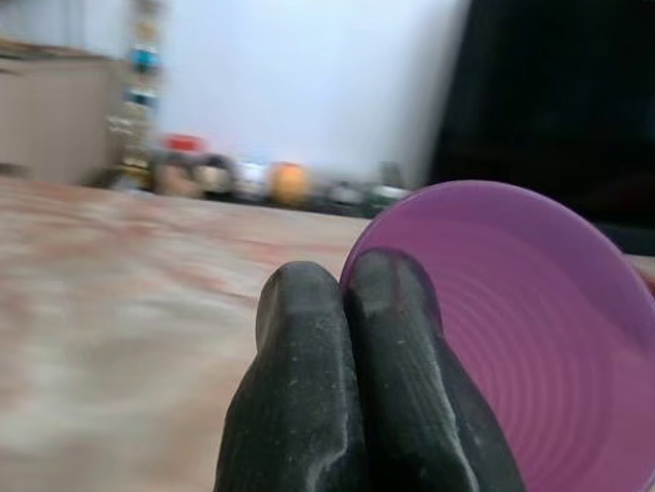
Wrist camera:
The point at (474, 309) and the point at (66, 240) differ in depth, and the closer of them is the point at (474, 309).
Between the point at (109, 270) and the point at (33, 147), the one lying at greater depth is the point at (33, 147).
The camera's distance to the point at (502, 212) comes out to 12.0 centimeters.
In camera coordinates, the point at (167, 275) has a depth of 49.4 centimeters.
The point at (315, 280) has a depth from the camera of 8.9 centimeters.
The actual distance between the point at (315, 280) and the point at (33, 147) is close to 93.0 centimeters.
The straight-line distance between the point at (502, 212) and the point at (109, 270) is 44.0 centimeters.
